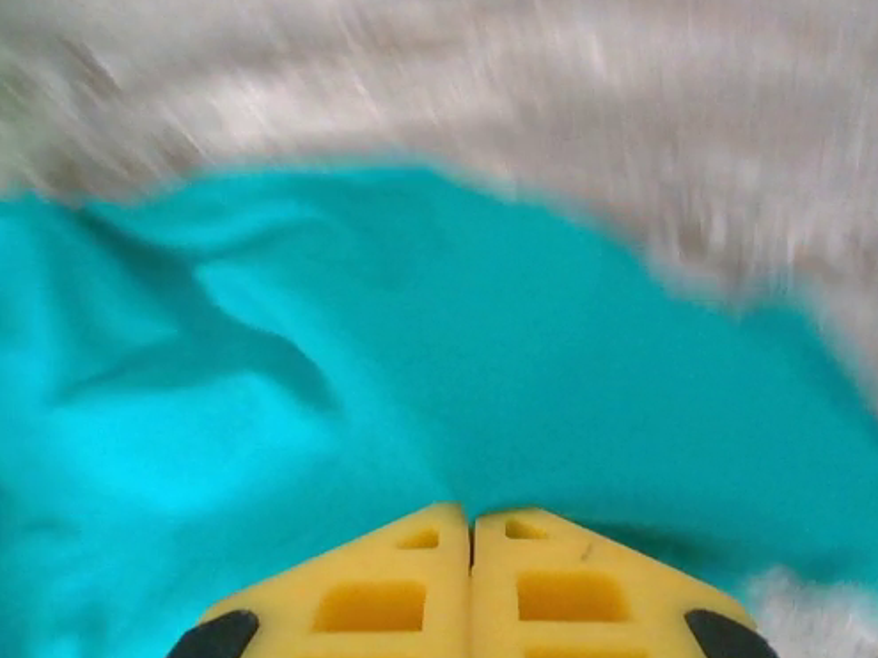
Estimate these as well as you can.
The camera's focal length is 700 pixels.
<question>What forward advance puts the fingertips level with the plain teal soft-cloth t-shirt at (x=174, y=392), in centimetres?</question>
<answer>14.5 centimetres</answer>
<question>Does the end effector need a leftward or rightward shift to align with the plain teal soft-cloth t-shirt at (x=174, y=392)?</question>
<answer>left</answer>
